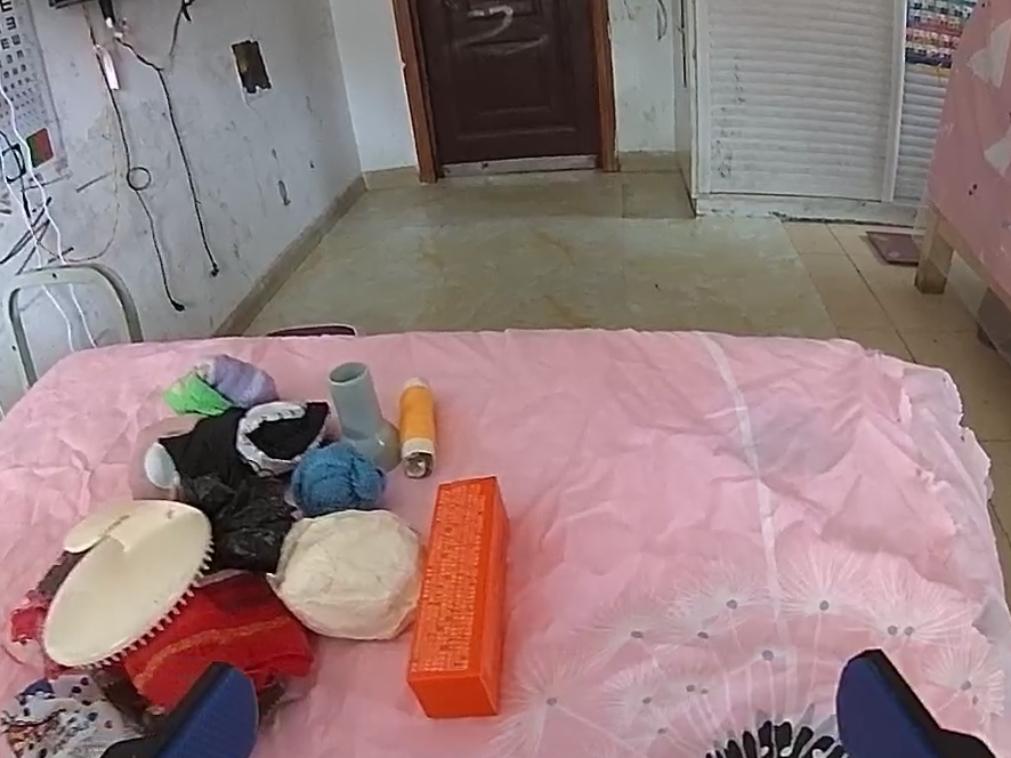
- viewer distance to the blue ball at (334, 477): 10.9 inches
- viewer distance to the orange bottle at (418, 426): 12.4 inches
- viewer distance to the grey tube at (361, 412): 11.9 inches
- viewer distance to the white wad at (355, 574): 9.0 inches
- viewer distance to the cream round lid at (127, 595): 8.2 inches
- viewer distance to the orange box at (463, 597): 8.8 inches
